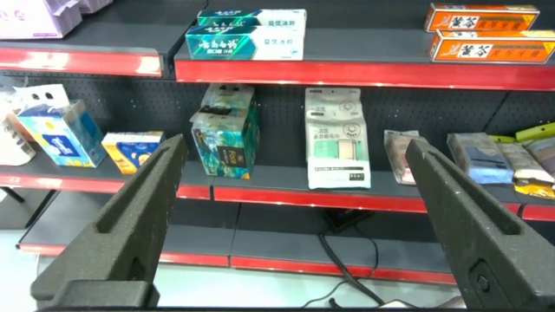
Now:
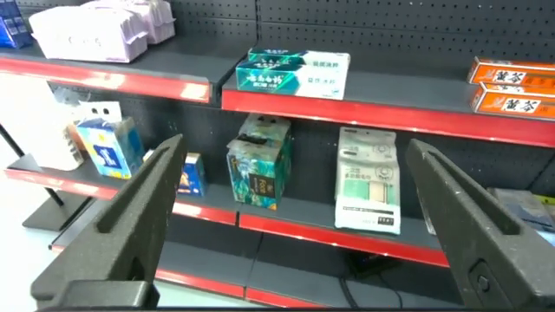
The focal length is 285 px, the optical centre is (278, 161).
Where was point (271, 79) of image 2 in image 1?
[226, 44]
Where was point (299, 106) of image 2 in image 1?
[259, 71]
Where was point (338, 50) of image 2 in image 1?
[294, 7]
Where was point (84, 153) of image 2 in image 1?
[34, 145]
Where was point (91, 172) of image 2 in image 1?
[47, 164]
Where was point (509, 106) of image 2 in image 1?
[464, 52]
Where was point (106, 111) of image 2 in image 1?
[49, 95]
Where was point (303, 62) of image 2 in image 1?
[257, 23]
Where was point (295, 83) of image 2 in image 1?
[251, 47]
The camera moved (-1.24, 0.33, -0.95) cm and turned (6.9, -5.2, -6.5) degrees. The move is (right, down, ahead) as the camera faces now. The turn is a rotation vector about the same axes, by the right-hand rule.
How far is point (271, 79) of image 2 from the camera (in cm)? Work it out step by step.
Match in image 1: (226, 44)
Lens distortion: small
With the camera's turn undone = (226, 44) rotated by (-6.9, 5.2, 6.5) degrees = (265, 80)
Disparity in x = 265 - 271 = -6 px, too small to triangulate
Depth ~ 53.3 cm
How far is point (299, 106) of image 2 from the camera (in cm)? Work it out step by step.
Match in image 1: (259, 71)
Lens distortion: small
With the camera's turn undone = (259, 71) rotated by (-6.9, 5.2, 6.5) degrees = (293, 107)
Disparity in x = 293 - 299 = -6 px, too small to triangulate
Depth ~ 54.5 cm
